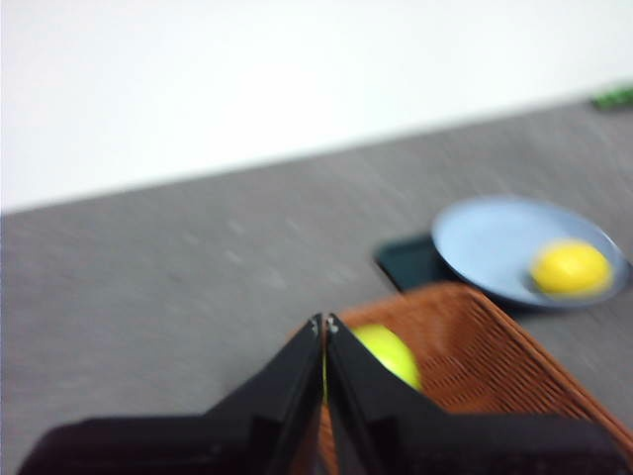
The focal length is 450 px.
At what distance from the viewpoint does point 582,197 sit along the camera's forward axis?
0.671 metres

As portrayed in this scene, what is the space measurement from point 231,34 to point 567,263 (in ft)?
1.860

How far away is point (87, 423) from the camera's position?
57mm

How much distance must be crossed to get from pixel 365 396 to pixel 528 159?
0.786m

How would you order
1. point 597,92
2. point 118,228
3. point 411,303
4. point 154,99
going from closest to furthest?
point 411,303, point 118,228, point 154,99, point 597,92

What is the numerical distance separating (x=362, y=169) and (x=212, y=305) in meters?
0.378

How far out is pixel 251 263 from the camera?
0.569 m

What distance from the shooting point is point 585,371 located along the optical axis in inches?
16.38

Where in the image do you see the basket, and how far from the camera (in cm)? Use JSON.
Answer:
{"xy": [474, 345], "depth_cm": 41.6}

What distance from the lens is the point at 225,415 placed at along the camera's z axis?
7.7 centimetres

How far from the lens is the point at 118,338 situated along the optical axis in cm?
47.2

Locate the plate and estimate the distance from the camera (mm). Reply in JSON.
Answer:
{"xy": [484, 238], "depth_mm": 586}

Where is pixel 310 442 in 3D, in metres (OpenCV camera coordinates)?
(-0.003, 0.047, 0.104)

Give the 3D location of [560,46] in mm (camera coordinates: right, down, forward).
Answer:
(495, -403, 945)

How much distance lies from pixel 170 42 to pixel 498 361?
2.011 feet

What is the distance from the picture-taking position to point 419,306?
412mm

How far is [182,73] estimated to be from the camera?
0.694m

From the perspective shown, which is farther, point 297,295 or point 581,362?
point 297,295

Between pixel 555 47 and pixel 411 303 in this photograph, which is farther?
pixel 555 47
